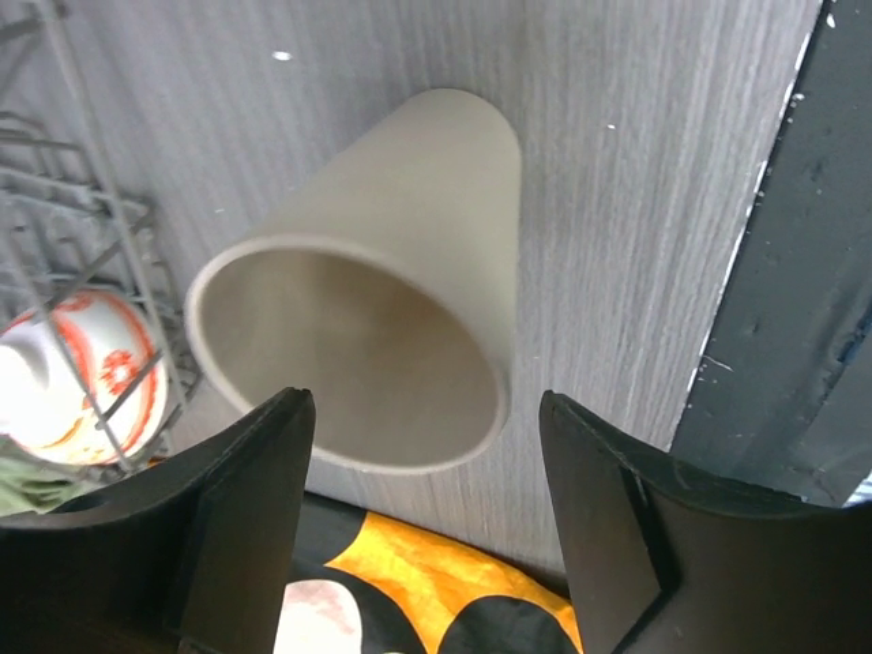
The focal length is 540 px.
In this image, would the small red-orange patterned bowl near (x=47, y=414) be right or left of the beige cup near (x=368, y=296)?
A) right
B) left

B

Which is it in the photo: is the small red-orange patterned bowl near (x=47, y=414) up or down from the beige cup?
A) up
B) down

B

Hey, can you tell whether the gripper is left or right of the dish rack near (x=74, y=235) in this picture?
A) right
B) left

A

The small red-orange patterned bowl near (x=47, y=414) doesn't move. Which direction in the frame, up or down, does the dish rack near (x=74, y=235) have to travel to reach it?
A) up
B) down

B

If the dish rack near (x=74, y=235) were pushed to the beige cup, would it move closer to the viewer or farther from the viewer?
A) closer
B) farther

A

